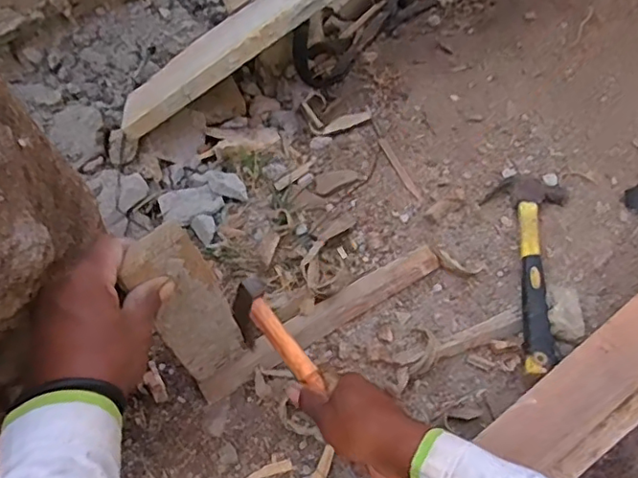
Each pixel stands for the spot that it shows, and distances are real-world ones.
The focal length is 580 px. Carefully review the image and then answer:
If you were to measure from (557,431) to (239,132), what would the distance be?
20.76 inches

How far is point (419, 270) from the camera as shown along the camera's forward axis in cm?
68.4

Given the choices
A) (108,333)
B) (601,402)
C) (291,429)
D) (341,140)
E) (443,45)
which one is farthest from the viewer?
(443,45)

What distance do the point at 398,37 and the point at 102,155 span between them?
510 millimetres

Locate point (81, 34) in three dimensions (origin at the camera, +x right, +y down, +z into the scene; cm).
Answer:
(-31.5, -26.7, 81.9)

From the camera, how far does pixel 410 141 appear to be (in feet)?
2.631

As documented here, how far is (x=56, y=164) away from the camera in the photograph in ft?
1.528

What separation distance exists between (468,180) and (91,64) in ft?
1.707

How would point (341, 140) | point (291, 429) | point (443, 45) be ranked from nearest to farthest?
1. point (291, 429)
2. point (341, 140)
3. point (443, 45)

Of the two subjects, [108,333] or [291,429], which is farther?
[291,429]

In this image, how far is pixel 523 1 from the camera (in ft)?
3.125

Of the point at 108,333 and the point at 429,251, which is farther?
the point at 429,251

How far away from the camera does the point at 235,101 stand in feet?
2.658

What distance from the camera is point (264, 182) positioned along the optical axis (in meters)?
0.748

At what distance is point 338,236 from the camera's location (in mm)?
719

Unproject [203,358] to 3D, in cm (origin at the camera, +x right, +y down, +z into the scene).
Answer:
(-11.7, 12.3, 57.5)

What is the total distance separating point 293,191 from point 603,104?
447 mm

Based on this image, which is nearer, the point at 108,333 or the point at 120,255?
the point at 108,333

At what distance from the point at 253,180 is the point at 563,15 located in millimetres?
529

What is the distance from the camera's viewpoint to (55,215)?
442mm

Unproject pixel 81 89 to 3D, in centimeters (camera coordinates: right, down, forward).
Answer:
(-30.9, -19.0, 79.2)

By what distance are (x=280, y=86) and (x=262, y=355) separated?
404mm

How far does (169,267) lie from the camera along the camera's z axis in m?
0.423
